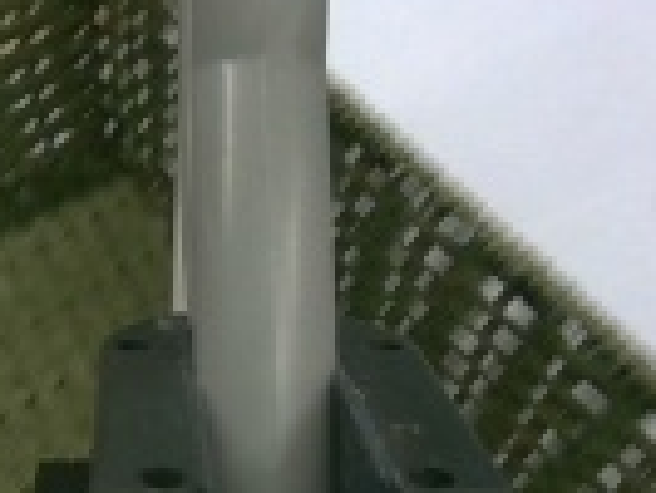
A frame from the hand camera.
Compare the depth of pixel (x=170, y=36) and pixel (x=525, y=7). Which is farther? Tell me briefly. Pixel (x=525, y=7), I'd say.
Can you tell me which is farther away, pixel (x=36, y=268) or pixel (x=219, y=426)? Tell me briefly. Pixel (x=36, y=268) is further away.
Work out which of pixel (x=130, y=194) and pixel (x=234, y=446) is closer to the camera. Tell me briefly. Pixel (x=234, y=446) is nearer.
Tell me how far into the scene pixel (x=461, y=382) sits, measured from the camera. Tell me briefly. About 11.3 inches.
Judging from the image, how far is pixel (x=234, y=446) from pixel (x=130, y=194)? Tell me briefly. Around 12.3 inches, point to point.
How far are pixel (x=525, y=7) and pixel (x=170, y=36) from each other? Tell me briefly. Straight line: 8.7 inches.
